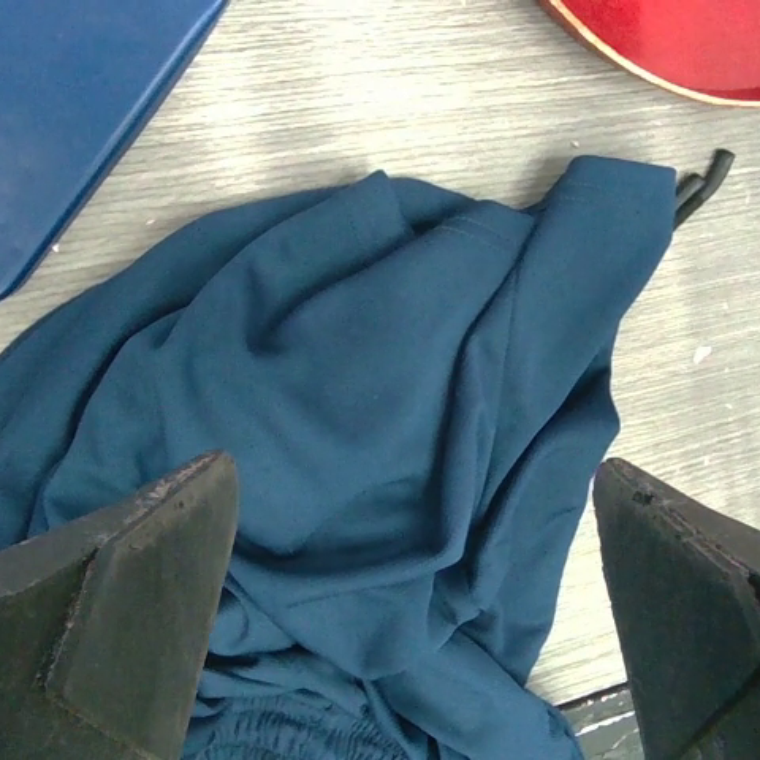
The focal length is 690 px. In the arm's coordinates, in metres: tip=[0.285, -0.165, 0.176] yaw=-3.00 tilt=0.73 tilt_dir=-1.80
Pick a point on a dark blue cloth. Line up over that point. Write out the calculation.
Dark blue cloth: pixel (357, 336)
Going straight down, the gripper lands at: (324, 377)
Gap right in the picture ≈ 0.013 m
Gap up in the picture ≈ 0.013 m
Picture right, in the arm's axes = (cos(yaw), sin(yaw)) = (cos(-3.00), sin(-3.00)) = (-0.990, -0.141)
Picture up, in the arm's axes = (-sin(yaw), cos(yaw)) = (0.141, -0.990)
Move = gap right × picture right + gap up × picture up = 0.013 × (-0.990, -0.141) + 0.013 × (0.141, -0.990) = (-0.011, -0.015) m
Goal = tip + move = (0.285, -0.165) + (-0.011, -0.015) = (0.274, -0.180) m
Length of the move = √((-0.011)² + (-0.015)²) = 0.019 m
Lined up to begin with (within 0.02 m)? 0.019 < 0.02, so yes
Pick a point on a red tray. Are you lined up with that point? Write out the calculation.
Red tray: pixel (729, 51)
Going straight down, the gripper lands at: (324, 377)
Gap right in the picture ≈ 0.202 m
Gap up in the picture ≈ 0.138 m
Picture right, in the arm's axes = (cos(yaw), sin(yaw)) = (cos(-3.00), sin(-3.00)) = (-0.990, -0.141)
Picture up, in the arm's axes = (-sin(yaw), cos(yaw)) = (0.141, -0.990)
Move = gap right × picture right + gap up × picture up = 0.202 × (-0.990, -0.141) + 0.138 × (0.141, -0.990) = (-0.181, -0.165) m
Goal = tip + move = (0.285, -0.165) + (-0.181, -0.165) = (0.104, -0.330) m
Length of the move = √((-0.181)² + (-0.165)²) = 0.245 m
Lined up (within 0.02 m)? 0.245 ≥ 0.02, so no
